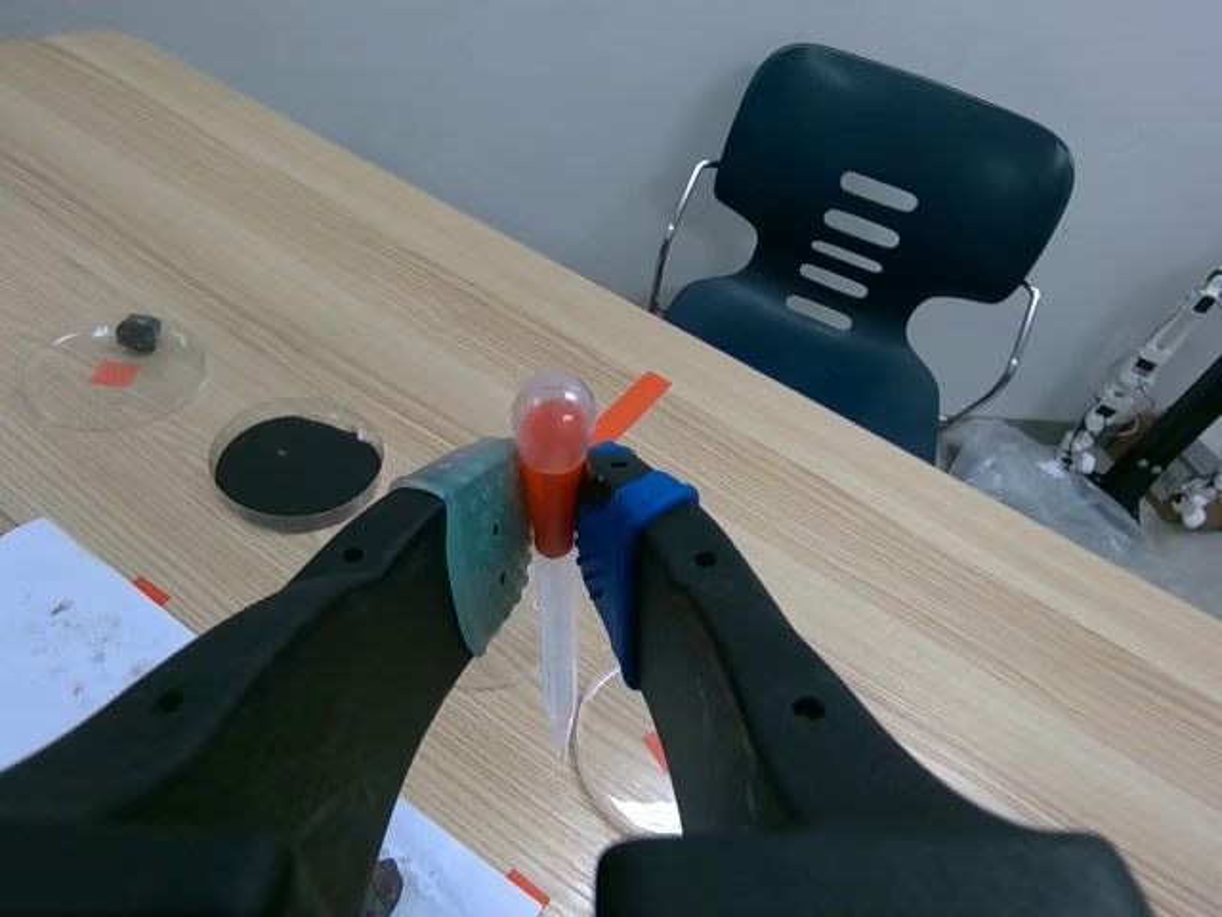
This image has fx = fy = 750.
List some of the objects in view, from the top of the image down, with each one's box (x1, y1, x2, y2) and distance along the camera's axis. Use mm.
dark green chair: [649, 46, 1075, 460]; 1038 mm
black rock: [116, 313, 162, 353]; 437 mm
clear petri dish: [21, 321, 206, 430]; 420 mm
petri dish with black powder: [210, 399, 384, 531]; 407 mm
clear plastic bag: [945, 418, 1199, 604]; 1591 mm
white paper sheet: [0, 520, 540, 917]; 324 mm
clear petri dish: [575, 669, 682, 837]; 340 mm

